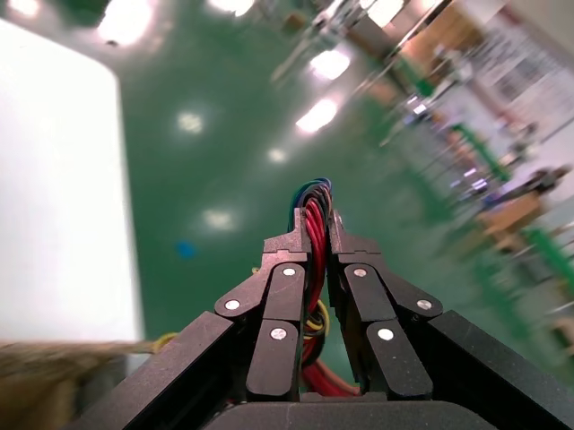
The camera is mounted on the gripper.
[INFO] the surface at <256, 120> compared to the surface at <43, 136>, nearer: surface at <43, 136>
[INFO] camera-to-surface at <252, 154> distance (meters): 2.44
[INFO] the surface at <12, 194> or the surface at <4, 331> farther away: surface at <12, 194>
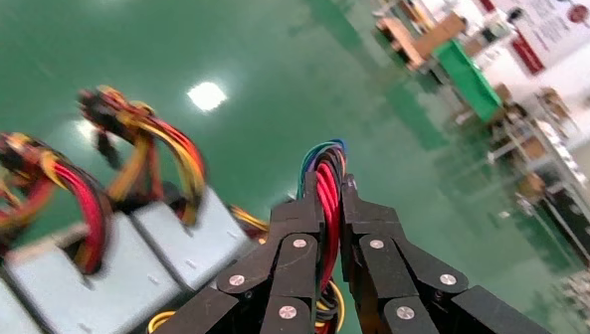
[INFO] camera-to-surface at <543, 170> distance (meters): 6.04
[INFO] the surface at <143, 193> or the surface at <531, 67> farther away: surface at <531, 67>
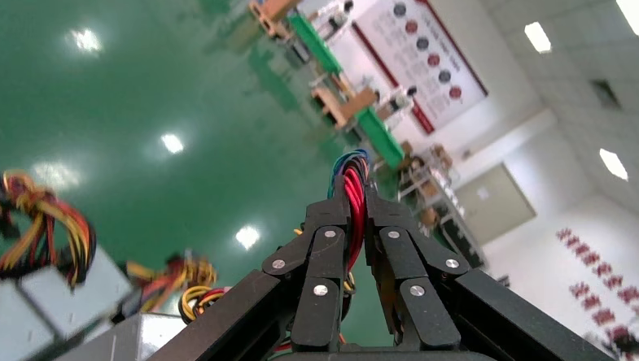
[INFO] camera-to-surface at <476, 143> distance (meters): 7.33
[INFO] the surface at <489, 135> or the surface at <334, 111> farther away: surface at <489, 135>
